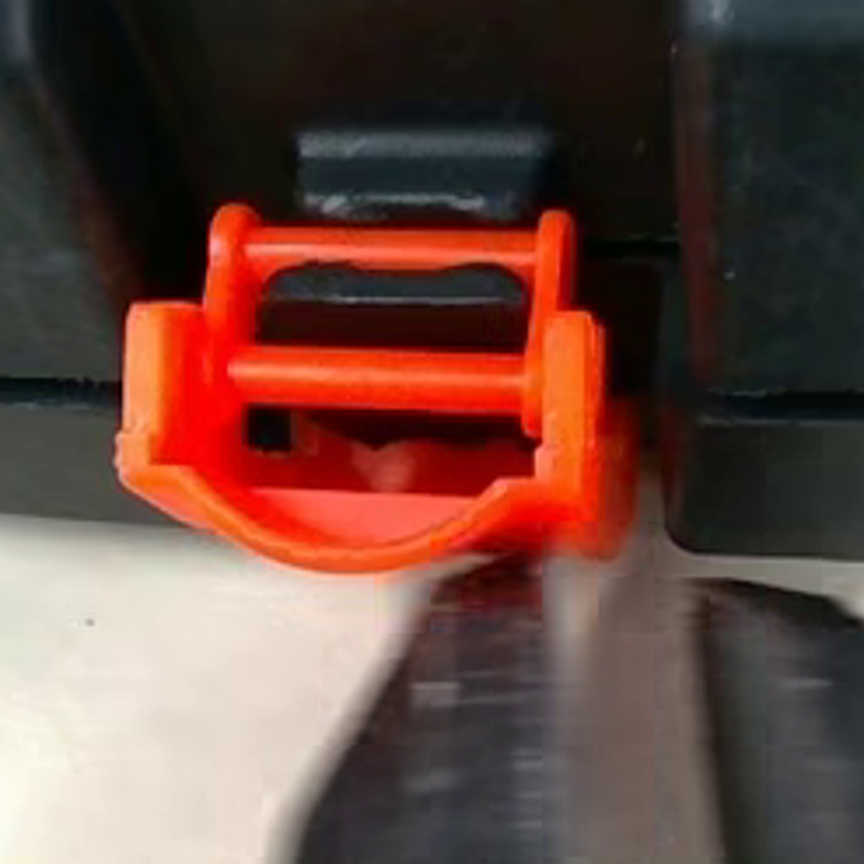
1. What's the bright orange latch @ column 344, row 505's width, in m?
0.027
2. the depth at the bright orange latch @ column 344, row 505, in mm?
80
